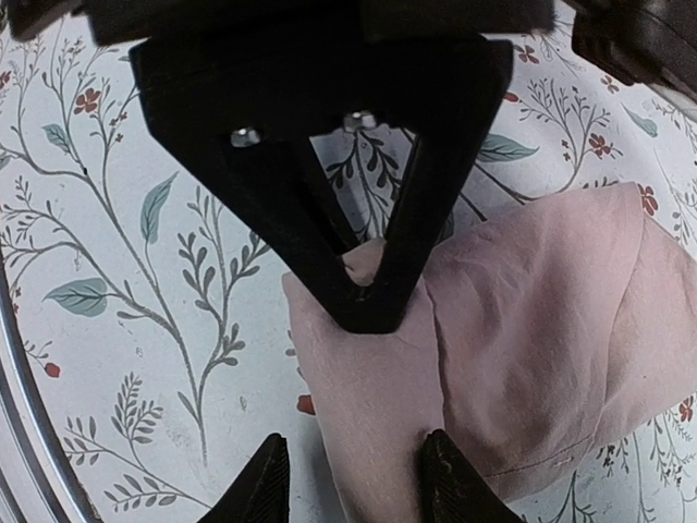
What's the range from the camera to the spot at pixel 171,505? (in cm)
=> Somewhere near 10.1 centimeters.
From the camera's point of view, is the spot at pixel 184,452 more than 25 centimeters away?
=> No.
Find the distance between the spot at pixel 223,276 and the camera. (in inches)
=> Maybe 4.8 inches.
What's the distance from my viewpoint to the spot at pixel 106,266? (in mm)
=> I'd estimate 119 millimeters.
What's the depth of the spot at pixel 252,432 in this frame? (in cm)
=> 11.0 centimeters, roughly.
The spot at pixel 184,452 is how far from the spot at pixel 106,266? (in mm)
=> Estimated: 73 millimeters.
